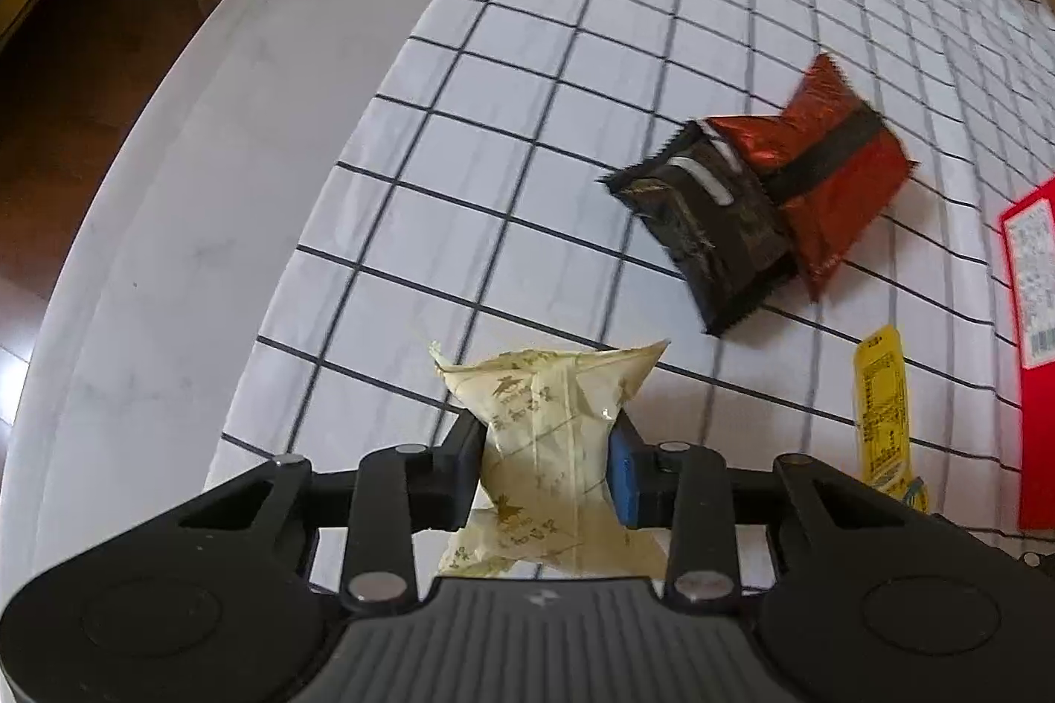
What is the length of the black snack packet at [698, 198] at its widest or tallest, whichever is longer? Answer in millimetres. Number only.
70
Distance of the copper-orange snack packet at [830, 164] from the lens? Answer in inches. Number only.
8.0
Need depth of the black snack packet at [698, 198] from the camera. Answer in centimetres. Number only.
19.1
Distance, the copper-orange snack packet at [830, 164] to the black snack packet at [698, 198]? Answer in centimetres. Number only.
6.7
